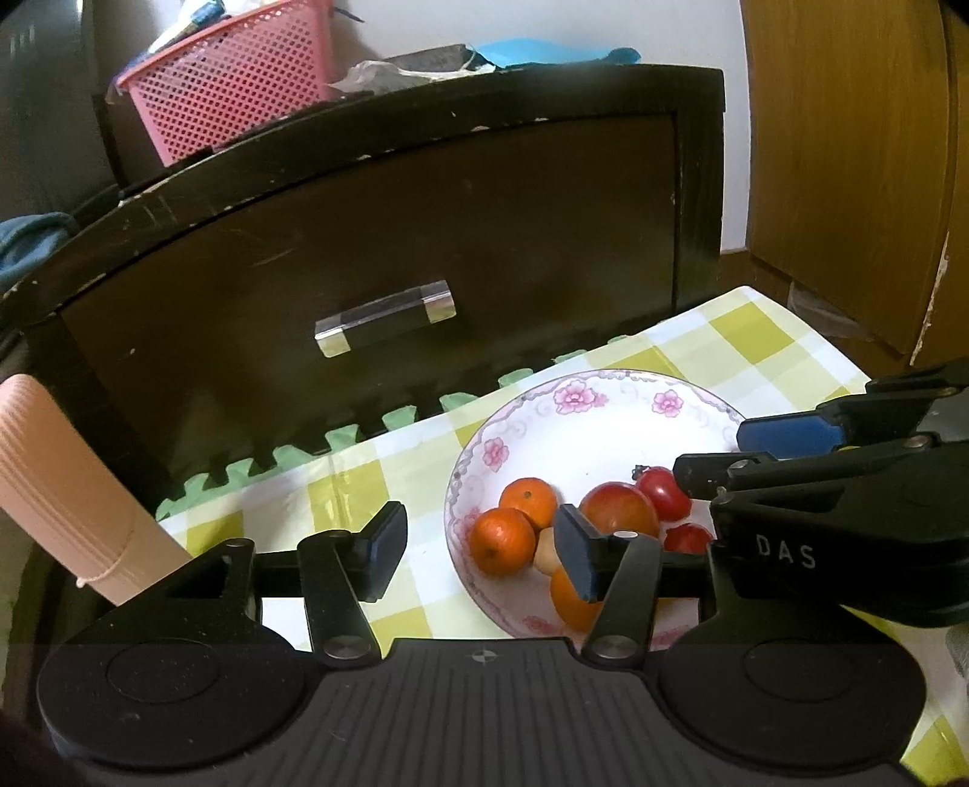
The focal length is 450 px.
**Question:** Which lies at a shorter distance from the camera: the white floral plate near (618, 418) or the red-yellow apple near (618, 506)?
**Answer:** the red-yellow apple

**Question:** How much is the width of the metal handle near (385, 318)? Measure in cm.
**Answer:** 2.7 cm

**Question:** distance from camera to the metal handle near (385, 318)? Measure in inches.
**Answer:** 10.9 in

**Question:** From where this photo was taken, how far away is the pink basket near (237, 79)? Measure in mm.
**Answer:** 324 mm

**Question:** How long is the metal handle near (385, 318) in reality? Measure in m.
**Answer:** 0.091 m

